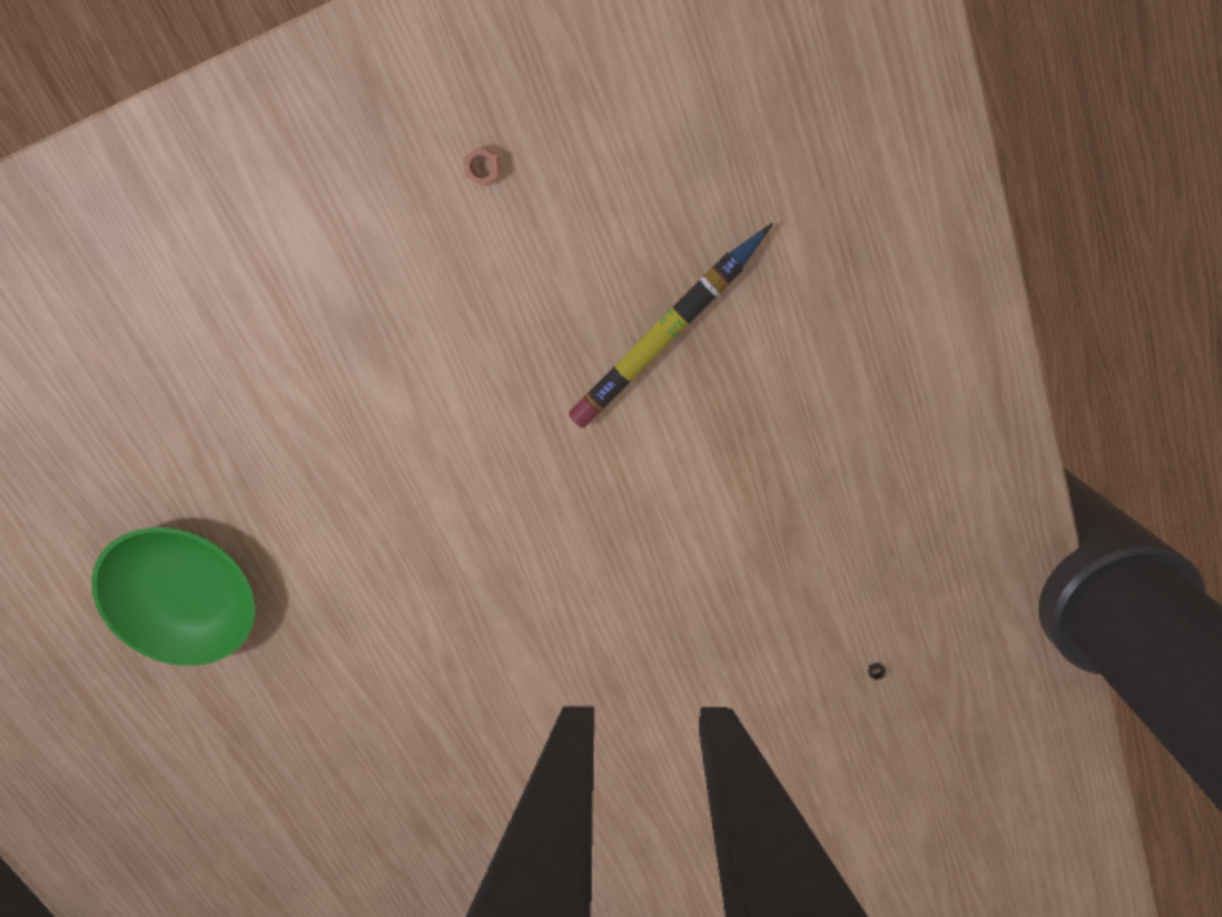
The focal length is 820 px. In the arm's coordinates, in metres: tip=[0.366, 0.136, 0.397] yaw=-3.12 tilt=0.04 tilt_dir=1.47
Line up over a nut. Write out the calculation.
Nut: at (470, 169)
Spot straight below the gripper: (622, 342)
Gap right in the picture ≈ -0.077 m
Gap up in the picture ≈ 0.088 m
Picture right, in the arm's axes = (cos(yaw), sin(yaw)) = (cos(-3.12), sin(-3.12)) = (-1.000, -0.022)
Picture up, in the arm's axes = (-sin(yaw), cos(yaw)) = (0.022, -1.000)
Move = gap right × picture right + gap up × picture up = -0.077 × (-1.000, -0.022) + 0.088 × (0.022, -1.000) = (0.079, -0.086) m
New position = tip + move = (0.366, 0.136) + (0.079, -0.086) = (0.445, 0.050) m
Distance to move = √(0.079² + (-0.086)²) = 0.117 m
Lined up already (within 0.02 m)? 0.117 ≥ 0.02, so no
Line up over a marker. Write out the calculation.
Marker: at (665, 329)
Spot straight below the gripper: (622, 342)
Gap right in the picture ≈ 0.022 m
Gap up in the picture ≈ 0.011 m
Picture right, in the arm's axes = (cos(yaw), sin(yaw)) = (cos(-3.12), sin(-3.12)) = (-1.000, -0.022)
Picture up, in the arm's axes = (-sin(yaw), cos(yaw)) = (0.022, -1.000)
Move = gap right × picture right + gap up × picture up = 0.022 × (-1.000, -0.022) + 0.011 × (0.022, -1.000) = (-0.022, -0.011) m
New position = tip + move = (0.366, 0.136) + (-0.022, -0.011) = (0.344, 0.125) m
Distance to move = √((-0.022)² + (-0.011)²) = 0.025 m
Lined up already (within 0.02 m)? 0.025 ≥ 0.02, so no
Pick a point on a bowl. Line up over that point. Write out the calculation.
Bowl: at (172, 597)
Spot straight below the gripper: (622, 342)
Gap right in the picture ≈ -0.271 m
Gap up in the picture ≈ -0.162 m
Picture right, in the arm's axes = (cos(yaw), sin(yaw)) = (cos(-3.12), sin(-3.12)) = (-1.000, -0.022)
Picture up, in the arm's axes = (-sin(yaw), cos(yaw)) = (0.022, -1.000)
Move = gap right × picture right + gap up × picture up = -0.271 × (-1.000, -0.022) + (-0.162) × (0.022, -1.000) = (0.267, 0.168) m
New position = tip + move = (0.366, 0.136) + (0.267, 0.168) = (0.633, 0.304) m
Distance to move = √(0.267² + 0.168²) = 0.315 m
Lined up already (within 0.02 m)? 0.315 ≥ 0.02, so no
